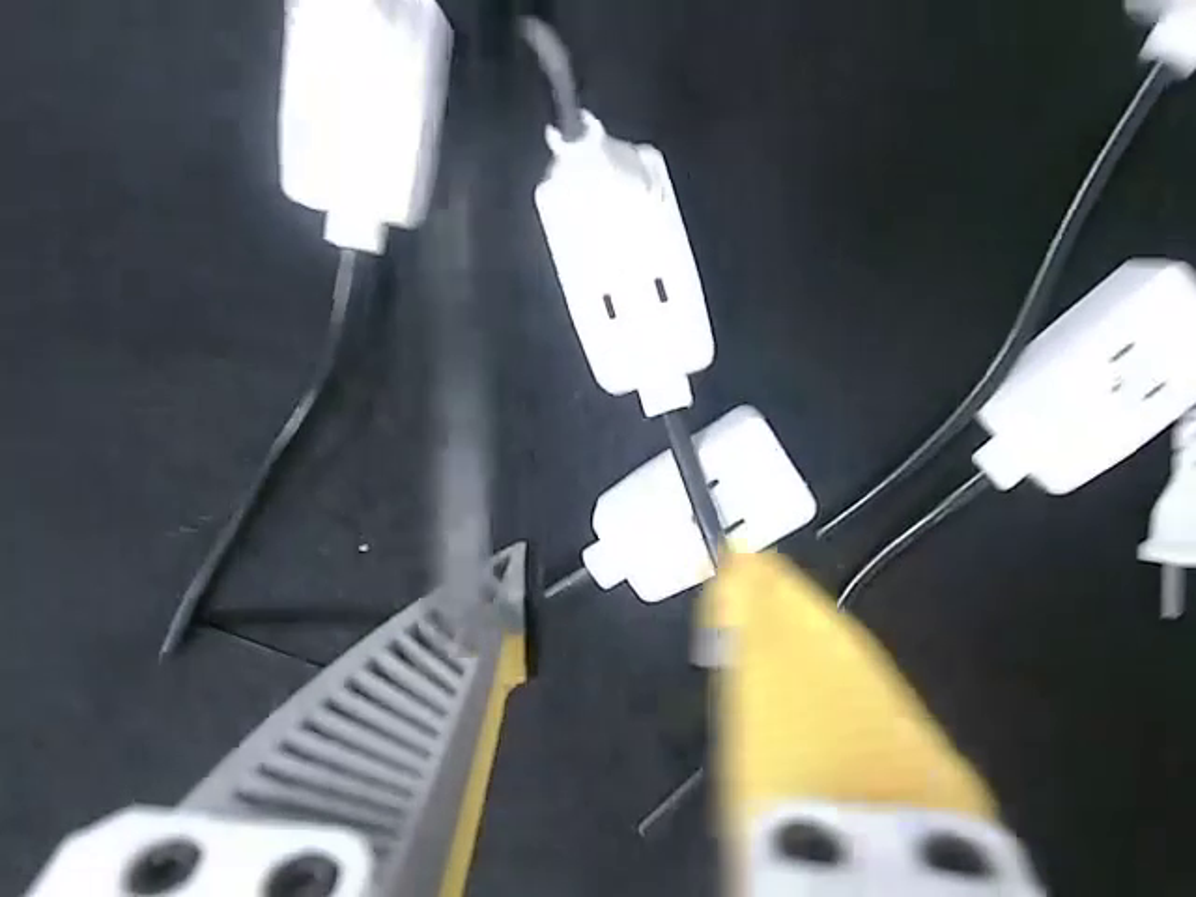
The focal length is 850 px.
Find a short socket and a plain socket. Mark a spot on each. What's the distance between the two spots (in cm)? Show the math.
Short socket: at (712, 499), depth ≈ 20.1 cm
Plain socket: at (361, 113), depth ≈ 18.4 cm
Offset in the image plane ≈ 11.6 cm
Depth offset = 20.1 - 18.4 = 1.7 cm
Total distance = √(offset in the image plane² + depth offset²) = √(11.6² + 1.7²) = 11.7 cm
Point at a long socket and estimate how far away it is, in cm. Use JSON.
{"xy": [625, 283], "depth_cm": 18.7}
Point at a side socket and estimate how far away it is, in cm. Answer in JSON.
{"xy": [1096, 385], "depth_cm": 19.0}
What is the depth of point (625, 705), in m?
0.24
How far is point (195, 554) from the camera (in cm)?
24.2
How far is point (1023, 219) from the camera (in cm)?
20.2
